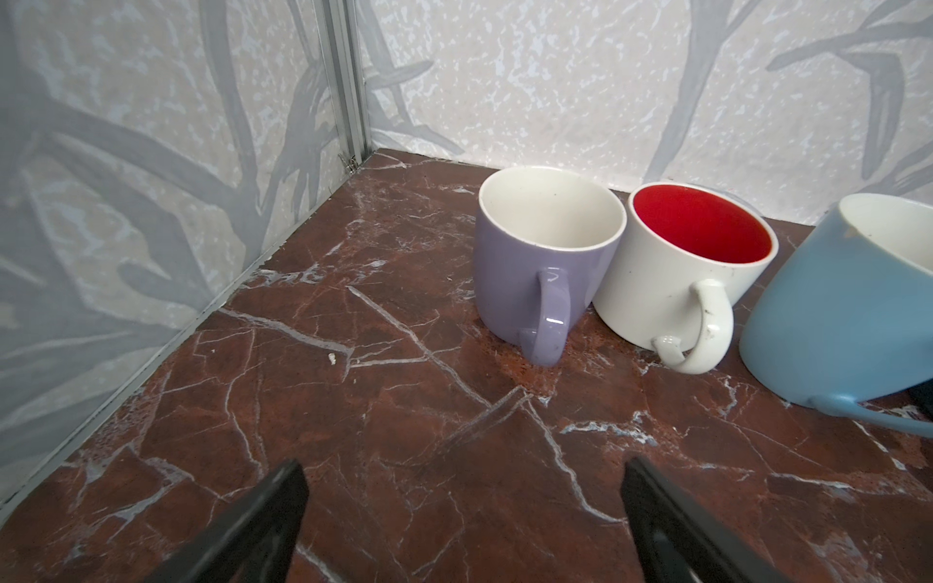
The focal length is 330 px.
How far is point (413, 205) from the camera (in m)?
0.34
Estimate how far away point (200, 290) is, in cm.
29.1
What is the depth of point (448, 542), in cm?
15.2
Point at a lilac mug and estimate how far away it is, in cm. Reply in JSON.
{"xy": [535, 253], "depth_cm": 16.7}
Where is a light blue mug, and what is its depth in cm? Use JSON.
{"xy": [832, 312], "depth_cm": 17.0}
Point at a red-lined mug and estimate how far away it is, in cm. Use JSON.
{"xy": [691, 268], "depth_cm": 17.8}
